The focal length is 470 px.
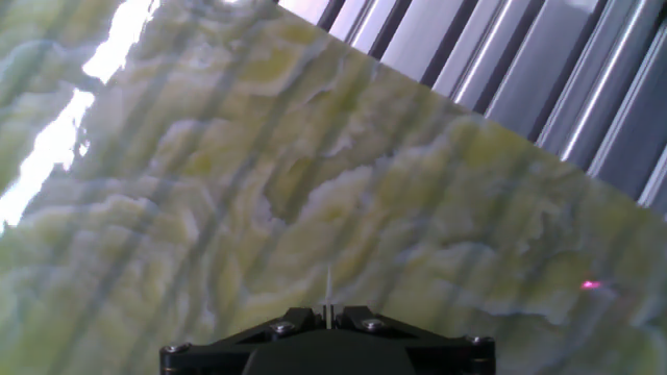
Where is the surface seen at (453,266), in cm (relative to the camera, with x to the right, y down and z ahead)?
(7.6, 5.4, 30.6)

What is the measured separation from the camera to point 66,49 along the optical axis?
0.319 meters

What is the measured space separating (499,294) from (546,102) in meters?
0.131

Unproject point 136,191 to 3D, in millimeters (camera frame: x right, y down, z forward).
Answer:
(-132, 5, 311)

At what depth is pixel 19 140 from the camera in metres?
0.314

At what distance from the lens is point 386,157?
1.023ft

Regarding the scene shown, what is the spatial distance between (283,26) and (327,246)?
5.94 inches

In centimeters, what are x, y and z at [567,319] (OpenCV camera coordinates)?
(14.8, 8.7, 30.4)

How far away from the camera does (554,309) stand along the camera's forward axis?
0.998 ft

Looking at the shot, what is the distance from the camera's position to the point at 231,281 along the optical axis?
0.307 meters

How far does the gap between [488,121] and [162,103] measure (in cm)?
21.8

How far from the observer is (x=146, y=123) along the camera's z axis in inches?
12.38

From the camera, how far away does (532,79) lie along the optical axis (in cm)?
31.7

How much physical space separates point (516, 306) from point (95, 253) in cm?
27.5

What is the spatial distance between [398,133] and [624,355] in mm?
203

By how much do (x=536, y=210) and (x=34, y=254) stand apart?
32.8 cm

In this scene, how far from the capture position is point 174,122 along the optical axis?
314 mm

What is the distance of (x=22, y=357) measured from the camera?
303 millimetres
